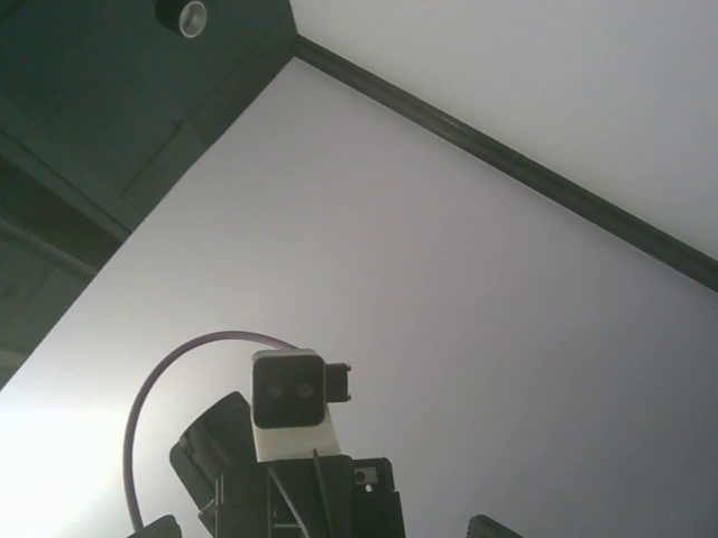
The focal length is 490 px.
How long would a straight line from the point at (496, 284) to the point at (306, 336) be?
(A) 30.7 centimeters
(B) 9.8 centimeters
(C) 21.0 centimeters
(D) 14.3 centimeters
(A) 30.7 centimeters
How far back from the lens is the point at (306, 336)?
(A) 35.3 centimeters
(B) 76.3 centimeters
(B) 76.3 centimeters
From where the camera sits, does the point at (147, 48) lie nearer than the point at (496, 284)?
(A) No
(B) Yes
(A) No
Depth to the point at (36, 484), please.
(A) 34.5 centimeters
(B) 70.7 centimeters
(B) 70.7 centimeters
Estimate the camera's range to the point at (387, 349).
(A) 11.0 centimeters
(B) 20.9 centimeters
(C) 39.7 centimeters
(D) 75.3 centimeters
(D) 75.3 centimeters
What's the range from the camera to the point at (523, 443)?
(A) 100.5 centimeters
(B) 70.8 centimeters
(B) 70.8 centimeters
